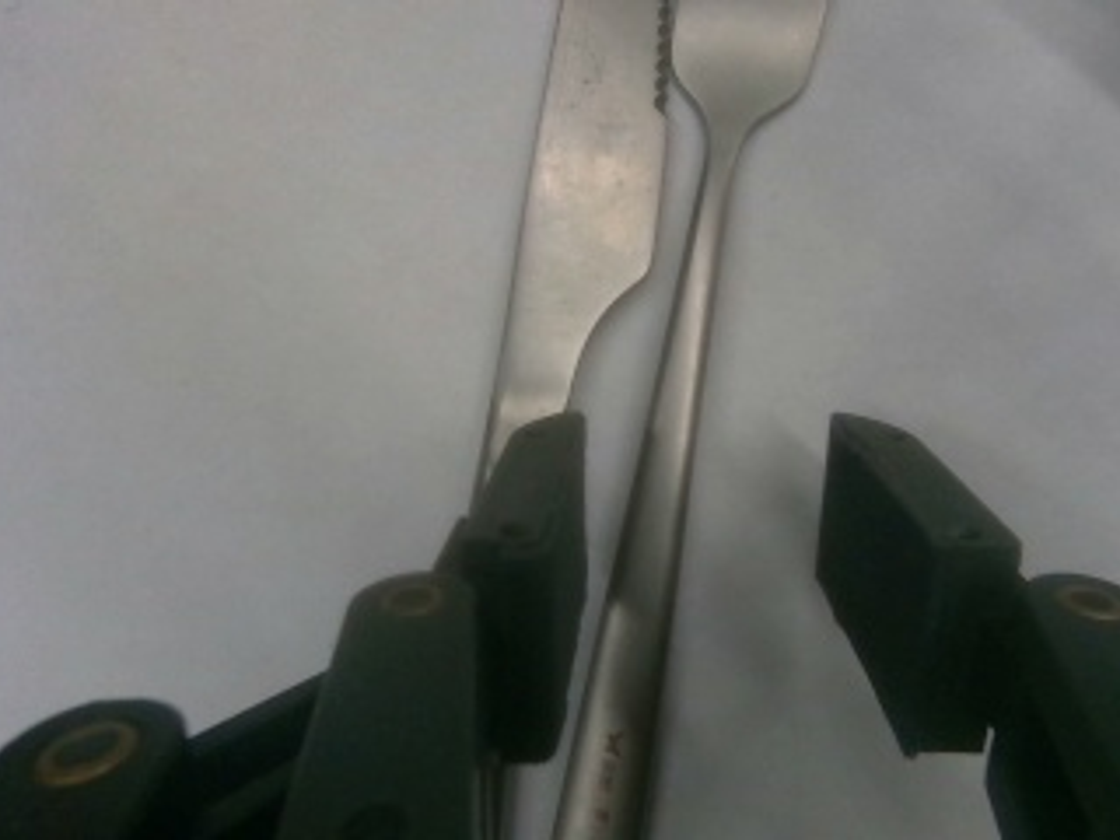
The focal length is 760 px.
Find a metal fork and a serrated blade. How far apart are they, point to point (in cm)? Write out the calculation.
Metal fork: at (743, 40), depth ≈ 12.3 cm
Serrated blade: at (589, 236), depth ≈ 12.0 cm
Offset in the image plane ≈ 4.1 cm
Depth offset = 12.3 - 12.0 = 0.3 cm
Straight-line distance = √(offset in the image plane² + depth offset²) = √(4.1² + 0.3²) = 4.1 cm
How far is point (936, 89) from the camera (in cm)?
12.2
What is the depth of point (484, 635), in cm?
7.0
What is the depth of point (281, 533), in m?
0.118
